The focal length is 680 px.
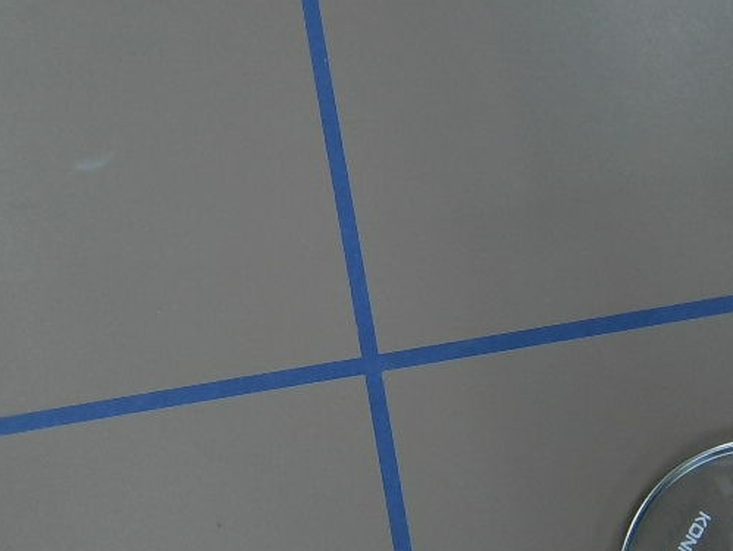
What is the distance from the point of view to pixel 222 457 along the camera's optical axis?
38.5 centimetres

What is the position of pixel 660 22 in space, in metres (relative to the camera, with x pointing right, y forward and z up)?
(0.181, 0.429, 0.156)

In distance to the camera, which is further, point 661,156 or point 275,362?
point 661,156

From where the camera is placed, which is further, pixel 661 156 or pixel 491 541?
pixel 661 156

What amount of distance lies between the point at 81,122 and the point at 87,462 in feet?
0.651

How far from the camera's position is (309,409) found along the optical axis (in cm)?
39.0

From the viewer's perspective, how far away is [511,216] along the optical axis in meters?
0.410

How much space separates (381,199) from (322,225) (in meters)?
0.038

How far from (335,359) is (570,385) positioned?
0.138 metres

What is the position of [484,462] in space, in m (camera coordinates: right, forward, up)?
(0.068, 0.391, -0.108)

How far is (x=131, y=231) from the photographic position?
39.9cm

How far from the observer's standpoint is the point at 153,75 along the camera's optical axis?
41.1 centimetres

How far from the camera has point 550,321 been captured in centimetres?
40.3

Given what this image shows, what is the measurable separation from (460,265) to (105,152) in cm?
22.0

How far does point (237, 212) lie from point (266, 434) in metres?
0.131

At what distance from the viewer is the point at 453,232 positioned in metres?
0.407

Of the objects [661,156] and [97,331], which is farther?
[661,156]

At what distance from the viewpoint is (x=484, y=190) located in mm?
411

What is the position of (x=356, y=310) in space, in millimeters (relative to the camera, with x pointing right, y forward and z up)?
(-6, 399, -21)

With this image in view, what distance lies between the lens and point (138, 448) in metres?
0.383

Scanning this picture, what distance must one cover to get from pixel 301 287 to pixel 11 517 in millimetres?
209
